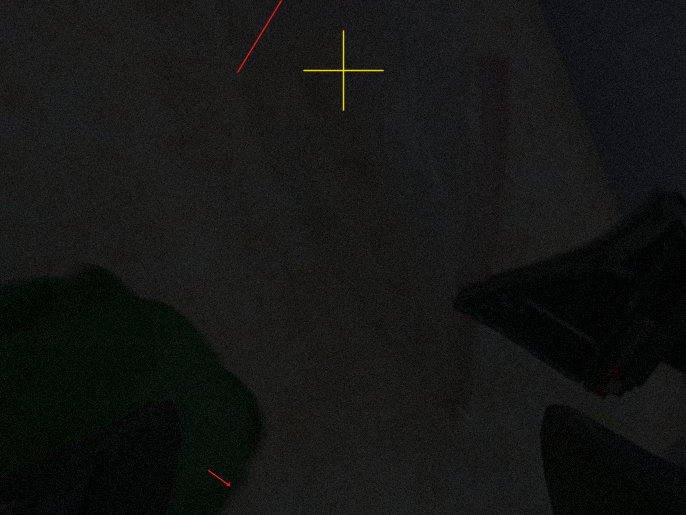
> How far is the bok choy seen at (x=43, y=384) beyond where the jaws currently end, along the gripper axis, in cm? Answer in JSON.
{"value_cm": 3}
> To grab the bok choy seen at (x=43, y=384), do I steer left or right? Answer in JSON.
{"value": "left"}
